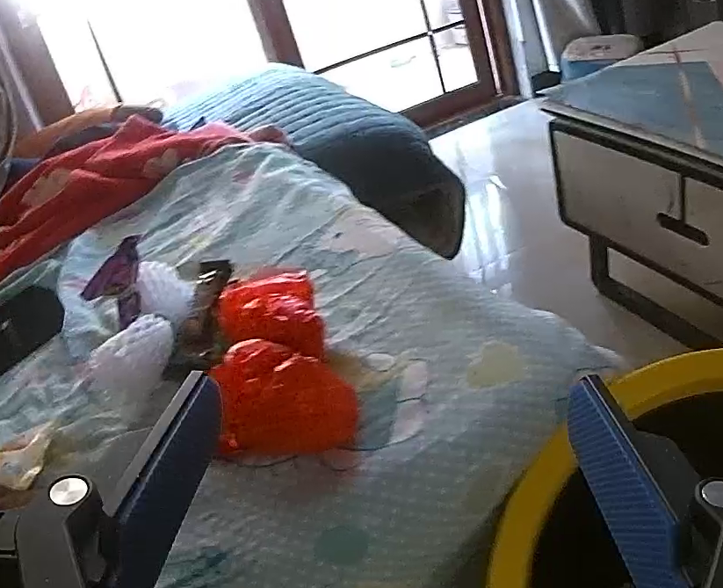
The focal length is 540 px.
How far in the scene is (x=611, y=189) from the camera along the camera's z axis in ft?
2.794

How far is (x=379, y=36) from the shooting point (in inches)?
73.84

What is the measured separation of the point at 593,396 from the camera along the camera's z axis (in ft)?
0.340

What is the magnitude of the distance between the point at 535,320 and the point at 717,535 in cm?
25.6

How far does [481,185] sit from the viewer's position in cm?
164.2

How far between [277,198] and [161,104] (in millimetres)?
1348

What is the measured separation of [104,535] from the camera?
0.073 m

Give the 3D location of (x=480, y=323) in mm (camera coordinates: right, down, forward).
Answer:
(70, 18, 313)

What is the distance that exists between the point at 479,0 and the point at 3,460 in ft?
6.969

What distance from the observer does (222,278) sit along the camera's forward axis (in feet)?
1.261

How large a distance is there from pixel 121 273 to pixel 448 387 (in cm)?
25.2

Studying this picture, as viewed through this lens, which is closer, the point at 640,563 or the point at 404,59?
the point at 640,563

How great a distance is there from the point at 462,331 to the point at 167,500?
24.2cm

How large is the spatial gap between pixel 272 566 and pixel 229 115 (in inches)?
44.26

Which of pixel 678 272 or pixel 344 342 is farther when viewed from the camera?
pixel 678 272

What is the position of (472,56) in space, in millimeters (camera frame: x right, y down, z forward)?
(444, -958, 2005)

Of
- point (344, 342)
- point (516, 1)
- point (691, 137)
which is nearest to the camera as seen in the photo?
point (344, 342)

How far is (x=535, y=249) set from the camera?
1.323 m

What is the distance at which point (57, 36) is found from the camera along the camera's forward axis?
1.425 metres

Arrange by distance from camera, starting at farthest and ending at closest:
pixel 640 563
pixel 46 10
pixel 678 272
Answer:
pixel 46 10
pixel 678 272
pixel 640 563

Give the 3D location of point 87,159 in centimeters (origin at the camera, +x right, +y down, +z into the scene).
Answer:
(-42.1, -19.5, 72.9)

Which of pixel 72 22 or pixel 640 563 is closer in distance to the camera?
pixel 640 563

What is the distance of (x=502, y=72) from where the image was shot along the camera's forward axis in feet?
6.671
